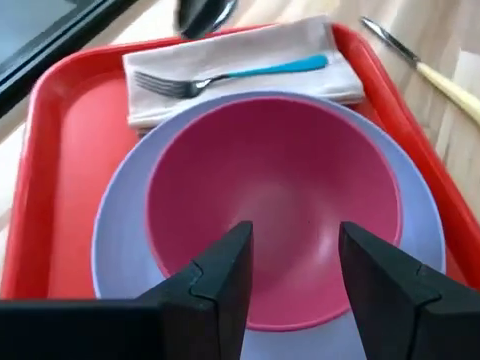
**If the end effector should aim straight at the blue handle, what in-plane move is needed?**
4.0 cm right; 6.0 cm up

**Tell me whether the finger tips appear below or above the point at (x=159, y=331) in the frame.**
above

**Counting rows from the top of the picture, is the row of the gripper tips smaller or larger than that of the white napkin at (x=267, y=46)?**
larger

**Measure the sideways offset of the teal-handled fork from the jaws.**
10.6 cm left

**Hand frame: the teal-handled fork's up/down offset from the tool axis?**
3.2 cm up

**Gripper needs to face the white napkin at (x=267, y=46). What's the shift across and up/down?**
1.5 cm left; 7.6 cm up

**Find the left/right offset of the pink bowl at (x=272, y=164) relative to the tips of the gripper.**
0.9 cm left

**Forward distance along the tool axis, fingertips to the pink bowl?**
14.4 cm

